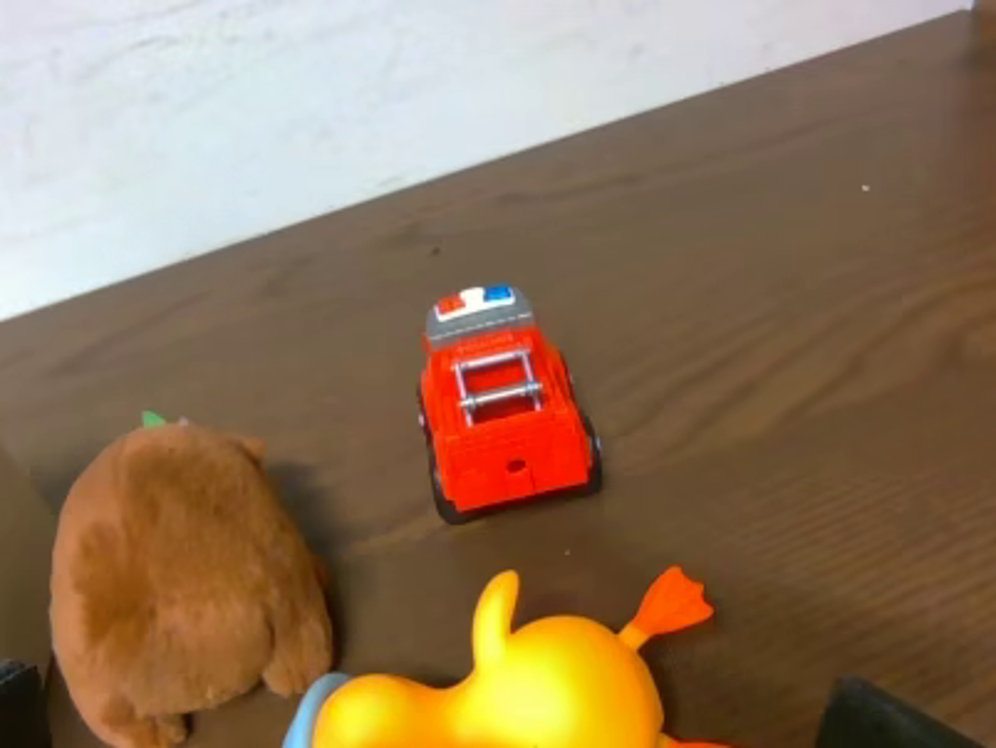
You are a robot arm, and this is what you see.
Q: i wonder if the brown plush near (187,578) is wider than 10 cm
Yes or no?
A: no
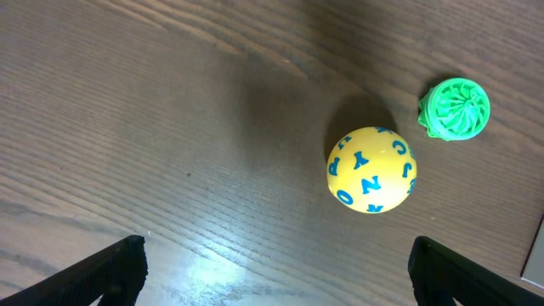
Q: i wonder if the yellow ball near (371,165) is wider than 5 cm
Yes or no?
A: yes
